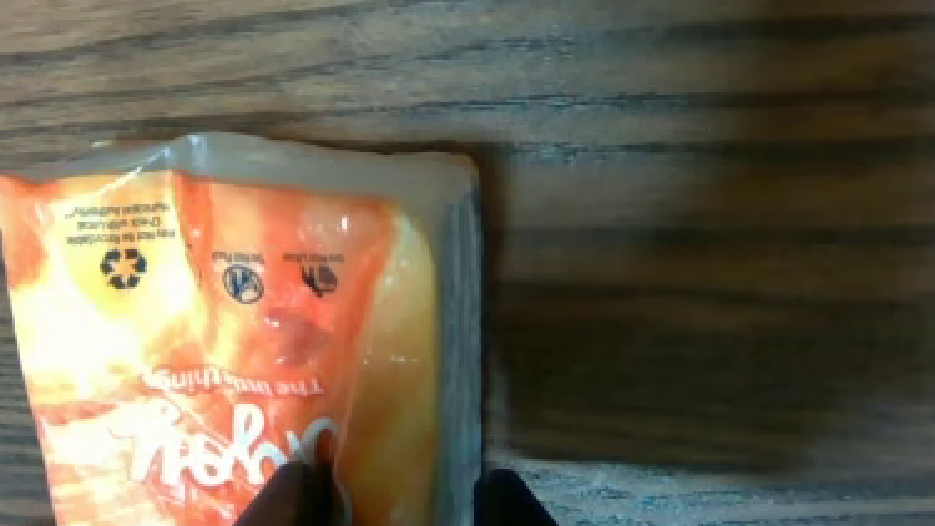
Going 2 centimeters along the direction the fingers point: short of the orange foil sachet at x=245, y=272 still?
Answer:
no
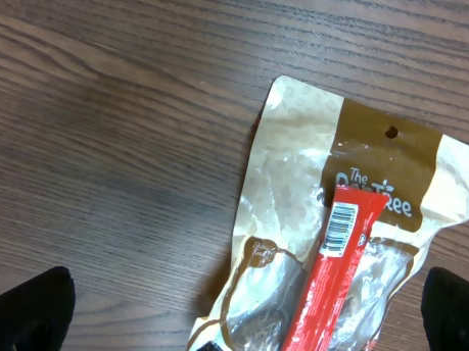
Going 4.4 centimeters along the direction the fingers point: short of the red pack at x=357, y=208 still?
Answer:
yes
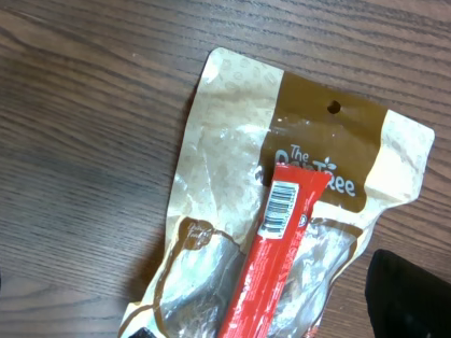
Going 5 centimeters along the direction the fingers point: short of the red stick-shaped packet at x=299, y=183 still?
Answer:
yes
